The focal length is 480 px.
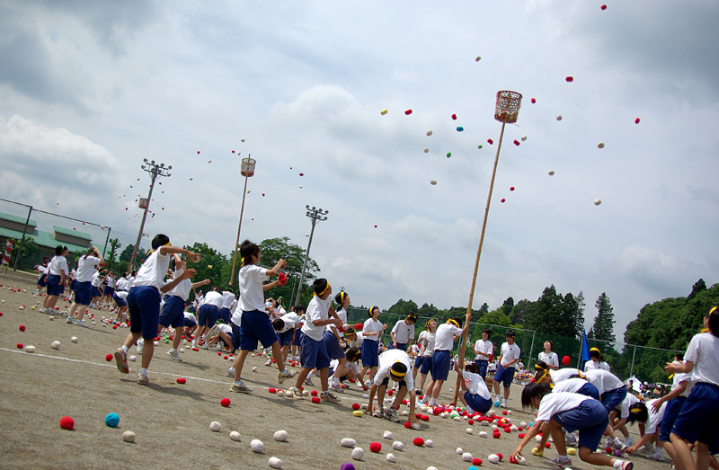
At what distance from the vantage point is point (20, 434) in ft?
10.6

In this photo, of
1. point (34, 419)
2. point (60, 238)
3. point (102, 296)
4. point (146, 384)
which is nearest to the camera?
point (34, 419)

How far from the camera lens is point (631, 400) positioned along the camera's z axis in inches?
352

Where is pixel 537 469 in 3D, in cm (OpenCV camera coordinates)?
(211, 278, 575)

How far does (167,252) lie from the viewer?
625 centimetres

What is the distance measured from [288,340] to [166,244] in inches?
259

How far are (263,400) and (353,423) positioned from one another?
1350 millimetres

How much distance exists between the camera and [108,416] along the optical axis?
3.85 meters

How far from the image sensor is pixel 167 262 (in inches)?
250

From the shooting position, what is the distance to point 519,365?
82.2 ft

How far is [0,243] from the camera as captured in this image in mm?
29062

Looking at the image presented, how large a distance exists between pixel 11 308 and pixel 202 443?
38.7 feet

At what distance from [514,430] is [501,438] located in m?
1.40

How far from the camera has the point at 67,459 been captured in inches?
117

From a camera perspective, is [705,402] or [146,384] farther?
[146,384]

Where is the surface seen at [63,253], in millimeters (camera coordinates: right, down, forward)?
(-8003, 510, 13102)

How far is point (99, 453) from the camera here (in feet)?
10.5

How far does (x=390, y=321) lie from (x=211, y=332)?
17684mm

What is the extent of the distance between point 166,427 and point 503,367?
33.7 feet

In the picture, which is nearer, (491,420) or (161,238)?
(161,238)

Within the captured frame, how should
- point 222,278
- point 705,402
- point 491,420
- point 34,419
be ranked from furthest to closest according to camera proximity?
1. point 222,278
2. point 491,420
3. point 705,402
4. point 34,419

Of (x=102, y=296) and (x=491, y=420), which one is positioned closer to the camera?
(x=491, y=420)

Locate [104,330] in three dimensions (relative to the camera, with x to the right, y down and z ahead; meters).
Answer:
(-6.79, 2.54, 12.91)
